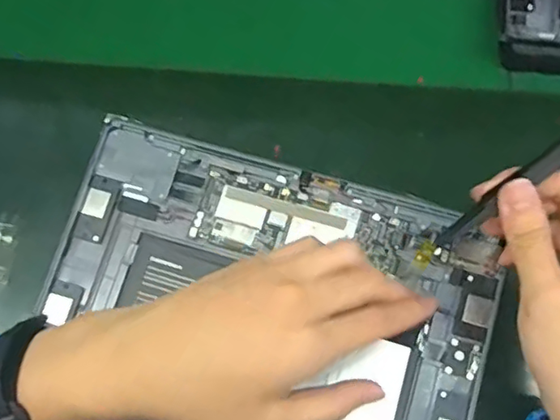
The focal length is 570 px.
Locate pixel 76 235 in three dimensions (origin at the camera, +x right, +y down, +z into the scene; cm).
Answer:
(-12.1, 1.7, 34.7)

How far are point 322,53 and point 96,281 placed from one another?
24.0 cm

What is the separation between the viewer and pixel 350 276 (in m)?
0.274

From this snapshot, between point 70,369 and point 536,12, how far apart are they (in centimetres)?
39.8

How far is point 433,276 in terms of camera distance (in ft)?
1.071

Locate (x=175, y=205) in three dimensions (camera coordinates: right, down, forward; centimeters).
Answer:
(-6.3, -0.1, 35.0)

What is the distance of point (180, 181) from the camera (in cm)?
35.3

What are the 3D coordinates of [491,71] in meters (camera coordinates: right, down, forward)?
(0.162, -0.103, 0.441)

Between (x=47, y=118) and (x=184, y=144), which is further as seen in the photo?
(x=47, y=118)

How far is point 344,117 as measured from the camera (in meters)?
0.429

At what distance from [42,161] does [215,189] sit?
0.184 metres

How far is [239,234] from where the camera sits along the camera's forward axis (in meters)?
0.341

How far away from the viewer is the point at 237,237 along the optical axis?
1.117ft

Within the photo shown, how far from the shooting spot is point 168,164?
356 millimetres

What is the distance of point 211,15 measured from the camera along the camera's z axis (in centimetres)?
45.7

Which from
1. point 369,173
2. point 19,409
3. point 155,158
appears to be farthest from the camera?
point 369,173

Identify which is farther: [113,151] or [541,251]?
[113,151]

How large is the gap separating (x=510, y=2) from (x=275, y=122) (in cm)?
19.3

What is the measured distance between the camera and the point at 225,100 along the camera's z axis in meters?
0.441

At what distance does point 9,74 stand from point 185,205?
0.759 ft

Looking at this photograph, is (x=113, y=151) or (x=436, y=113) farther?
(x=436, y=113)

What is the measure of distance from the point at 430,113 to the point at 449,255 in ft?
0.449

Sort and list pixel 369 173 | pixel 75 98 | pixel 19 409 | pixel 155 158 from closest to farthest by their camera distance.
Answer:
pixel 19 409 < pixel 155 158 < pixel 369 173 < pixel 75 98
